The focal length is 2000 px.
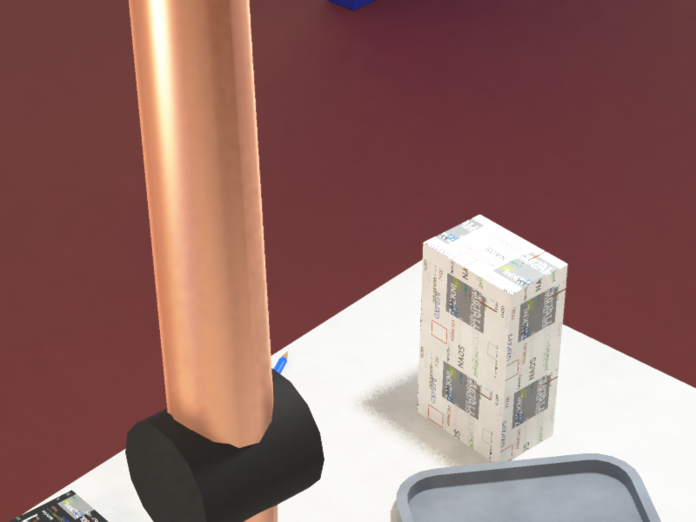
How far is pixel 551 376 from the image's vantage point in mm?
1509

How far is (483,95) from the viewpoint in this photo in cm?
354.6

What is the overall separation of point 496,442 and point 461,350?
0.076 m

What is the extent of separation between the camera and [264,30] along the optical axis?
12.291ft

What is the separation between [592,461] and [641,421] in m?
0.083

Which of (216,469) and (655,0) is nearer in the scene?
(216,469)

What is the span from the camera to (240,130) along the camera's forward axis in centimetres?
107.7

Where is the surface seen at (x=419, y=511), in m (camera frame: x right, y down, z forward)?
(0.053, 0.184, 1.466)

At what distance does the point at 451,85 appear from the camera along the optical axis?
3575 mm

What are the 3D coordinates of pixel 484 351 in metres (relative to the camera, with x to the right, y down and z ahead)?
(0.101, 0.066, 1.474)

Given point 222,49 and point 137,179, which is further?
point 137,179

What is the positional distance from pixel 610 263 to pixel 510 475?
1.639 m

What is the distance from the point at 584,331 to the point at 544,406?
1.441 m

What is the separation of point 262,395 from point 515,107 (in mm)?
2392

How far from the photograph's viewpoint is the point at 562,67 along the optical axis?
363.7 cm

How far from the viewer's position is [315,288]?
9.953 ft

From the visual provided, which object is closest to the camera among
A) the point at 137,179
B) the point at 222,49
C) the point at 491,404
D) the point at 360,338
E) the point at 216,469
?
the point at 222,49

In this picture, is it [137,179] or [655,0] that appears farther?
[655,0]

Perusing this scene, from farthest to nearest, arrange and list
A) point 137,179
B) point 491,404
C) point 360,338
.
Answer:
1. point 137,179
2. point 360,338
3. point 491,404

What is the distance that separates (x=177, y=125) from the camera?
1.064m

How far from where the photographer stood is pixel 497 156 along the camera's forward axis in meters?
3.369

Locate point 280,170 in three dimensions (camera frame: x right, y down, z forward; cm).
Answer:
(-11.2, -15.1, 332.4)

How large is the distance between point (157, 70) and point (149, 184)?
0.255 ft
